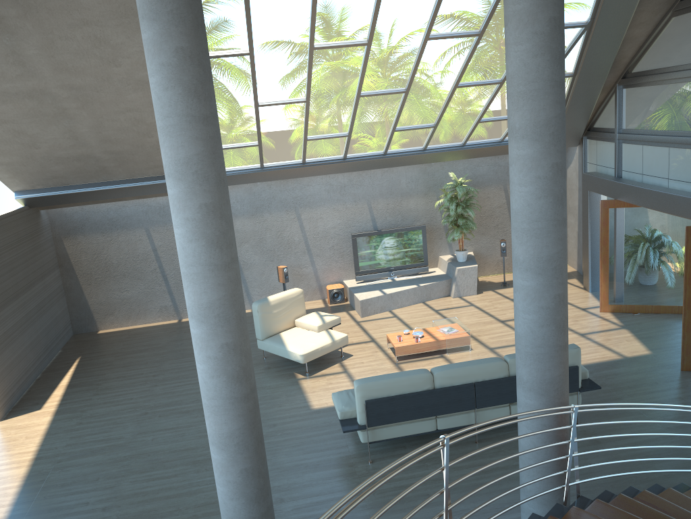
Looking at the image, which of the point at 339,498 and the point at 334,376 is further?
the point at 334,376

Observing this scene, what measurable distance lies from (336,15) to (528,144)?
13.3 feet

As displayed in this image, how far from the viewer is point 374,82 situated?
8732 millimetres

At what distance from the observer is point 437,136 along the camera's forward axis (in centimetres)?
1087

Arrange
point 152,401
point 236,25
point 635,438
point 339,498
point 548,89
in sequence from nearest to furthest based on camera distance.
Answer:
point 548,89, point 339,498, point 635,438, point 236,25, point 152,401

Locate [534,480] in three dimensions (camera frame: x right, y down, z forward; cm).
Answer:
(127, 149, 402)

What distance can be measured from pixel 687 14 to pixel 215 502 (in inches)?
333

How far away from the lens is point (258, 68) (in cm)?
794

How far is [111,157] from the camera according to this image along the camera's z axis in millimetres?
9724

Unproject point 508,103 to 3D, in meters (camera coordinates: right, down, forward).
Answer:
(1.11, -1.06, 4.09)

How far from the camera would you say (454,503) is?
122 inches

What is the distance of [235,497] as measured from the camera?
416cm

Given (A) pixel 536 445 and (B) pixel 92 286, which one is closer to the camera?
(A) pixel 536 445

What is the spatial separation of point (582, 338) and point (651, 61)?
4316mm

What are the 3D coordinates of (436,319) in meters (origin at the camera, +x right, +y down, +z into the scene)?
(1.67, 1.09, 10.94)

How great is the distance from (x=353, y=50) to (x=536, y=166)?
4578 millimetres

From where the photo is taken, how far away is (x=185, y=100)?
3556mm

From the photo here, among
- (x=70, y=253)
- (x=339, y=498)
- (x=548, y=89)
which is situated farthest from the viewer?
(x=70, y=253)

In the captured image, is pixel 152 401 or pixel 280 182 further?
pixel 280 182

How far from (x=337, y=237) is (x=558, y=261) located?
8617 millimetres

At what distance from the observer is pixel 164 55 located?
349 centimetres

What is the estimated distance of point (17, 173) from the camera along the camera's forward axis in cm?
971

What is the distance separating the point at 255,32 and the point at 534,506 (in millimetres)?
5899
